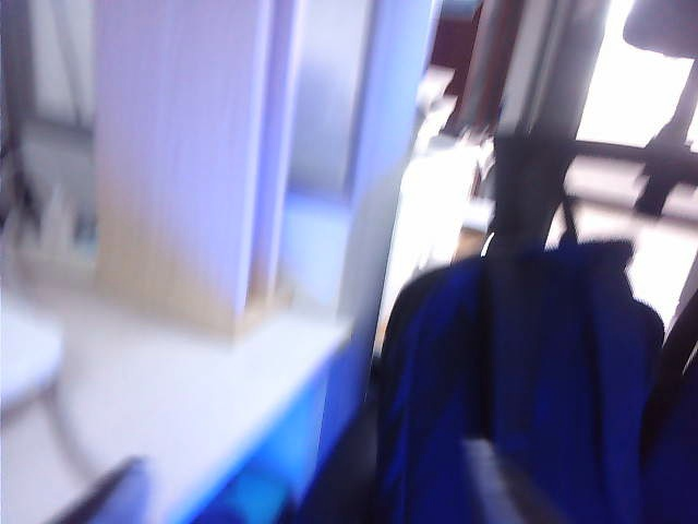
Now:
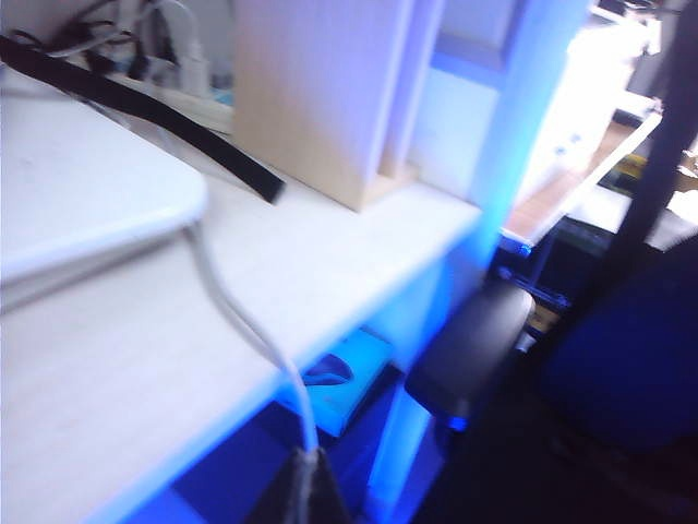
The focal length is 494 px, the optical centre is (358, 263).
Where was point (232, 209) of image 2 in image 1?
[95, 356]
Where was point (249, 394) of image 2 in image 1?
out of view
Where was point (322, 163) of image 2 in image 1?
[192, 299]
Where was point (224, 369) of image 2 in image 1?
out of view
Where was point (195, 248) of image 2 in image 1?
[53, 409]
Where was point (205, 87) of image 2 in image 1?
[67, 235]
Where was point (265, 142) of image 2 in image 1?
[132, 284]
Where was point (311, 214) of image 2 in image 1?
[182, 351]
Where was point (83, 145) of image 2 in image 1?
out of view
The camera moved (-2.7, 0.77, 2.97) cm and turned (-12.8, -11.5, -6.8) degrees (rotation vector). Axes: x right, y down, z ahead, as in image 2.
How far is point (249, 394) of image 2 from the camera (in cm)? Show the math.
In image 1: out of view, so can't triangulate
Depth by eye ≈ 31.4 cm
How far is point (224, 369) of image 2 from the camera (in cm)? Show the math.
In image 1: out of view, so can't triangulate
Depth by eye ≈ 32.3 cm
